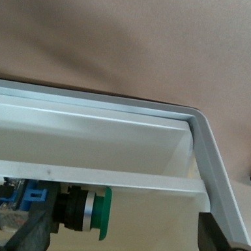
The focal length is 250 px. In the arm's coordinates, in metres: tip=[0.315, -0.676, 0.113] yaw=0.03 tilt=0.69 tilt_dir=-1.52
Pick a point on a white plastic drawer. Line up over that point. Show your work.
White plastic drawer: at (124, 180)
Where the gripper would land: (123, 226)
Offset right in the image ≈ 0.001 m
Offset up in the image ≈ 0.003 m
Image right, in the arm's axes = (cos(yaw), sin(yaw)) = (cos(0.03), sin(0.03)) = (1.000, 0.030)
Image up, in the arm's axes = (-sin(yaw), cos(yaw)) = (-0.030, 1.000)
Move = offset right · image right + offset up · image up = 0.001 · (1.000, 0.030) + 0.003 · (-0.030, 1.000) = (0.001, 0.003) m
Goal = tip + move = (0.315, -0.676) + (0.001, 0.003) = (0.316, -0.673) m
Length of the move = √(0.001² + 0.003²) = 0.003 m
Lined up before moving (within 0.02 m)? 0.003 < 0.02, so yes
